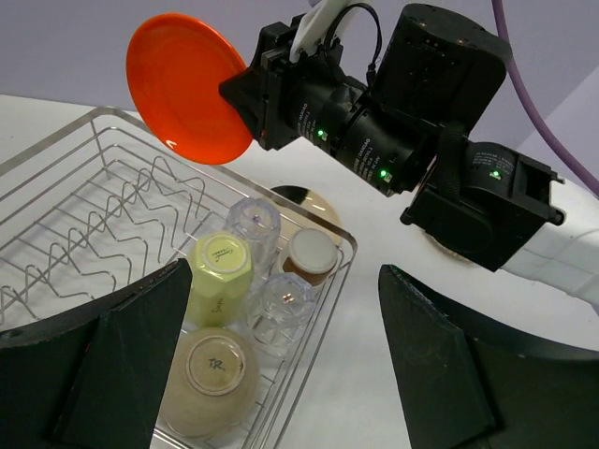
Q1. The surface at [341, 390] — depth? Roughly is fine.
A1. 48 centimetres

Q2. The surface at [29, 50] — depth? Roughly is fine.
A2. 56 centimetres

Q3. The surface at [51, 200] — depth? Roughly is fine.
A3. 51 centimetres

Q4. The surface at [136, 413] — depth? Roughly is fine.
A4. 10 centimetres

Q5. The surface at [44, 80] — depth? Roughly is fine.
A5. 60 centimetres

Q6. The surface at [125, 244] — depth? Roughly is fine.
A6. 51 centimetres

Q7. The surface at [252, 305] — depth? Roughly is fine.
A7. 42 centimetres

